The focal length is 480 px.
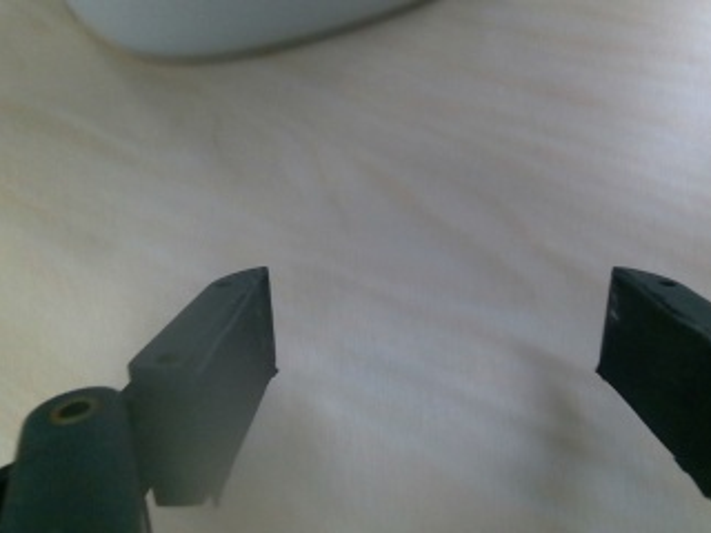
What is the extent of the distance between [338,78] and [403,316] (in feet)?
0.35

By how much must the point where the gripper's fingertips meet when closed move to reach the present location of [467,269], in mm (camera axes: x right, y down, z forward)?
(18, -5, 43)

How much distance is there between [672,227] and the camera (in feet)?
0.49

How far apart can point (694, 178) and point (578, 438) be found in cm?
10.0

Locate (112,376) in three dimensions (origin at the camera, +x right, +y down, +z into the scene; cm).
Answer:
(-7.6, 3.5, 15.8)

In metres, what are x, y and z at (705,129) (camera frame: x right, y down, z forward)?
(0.130, -0.051, 0.168)

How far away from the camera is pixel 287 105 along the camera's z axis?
0.20 meters

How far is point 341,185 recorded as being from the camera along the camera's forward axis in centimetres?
17.5

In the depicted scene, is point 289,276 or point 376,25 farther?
point 376,25

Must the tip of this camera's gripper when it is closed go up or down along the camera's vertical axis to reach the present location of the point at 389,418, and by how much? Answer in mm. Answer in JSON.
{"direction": "down", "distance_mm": 38}

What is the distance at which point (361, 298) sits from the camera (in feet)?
0.51

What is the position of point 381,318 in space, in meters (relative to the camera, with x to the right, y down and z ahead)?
(0.008, 0.016, 0.152)

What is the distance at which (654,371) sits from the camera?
80mm

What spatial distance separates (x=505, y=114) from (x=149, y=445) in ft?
0.53

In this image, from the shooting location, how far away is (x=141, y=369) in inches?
2.69

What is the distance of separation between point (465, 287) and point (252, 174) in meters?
0.09

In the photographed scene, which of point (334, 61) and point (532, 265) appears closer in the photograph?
point (532, 265)

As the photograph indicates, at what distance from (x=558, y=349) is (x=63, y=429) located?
0.13 meters

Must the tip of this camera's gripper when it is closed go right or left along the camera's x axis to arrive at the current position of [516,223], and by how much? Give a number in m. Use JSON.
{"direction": "right", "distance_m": 0.036}

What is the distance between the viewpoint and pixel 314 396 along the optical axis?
0.15 metres

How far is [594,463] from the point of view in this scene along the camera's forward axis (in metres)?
0.13

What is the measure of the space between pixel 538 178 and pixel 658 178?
1.64 inches

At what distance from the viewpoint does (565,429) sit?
0.441 feet

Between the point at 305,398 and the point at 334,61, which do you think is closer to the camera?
the point at 305,398

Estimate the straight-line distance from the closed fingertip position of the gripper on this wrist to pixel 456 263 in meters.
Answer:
0.05
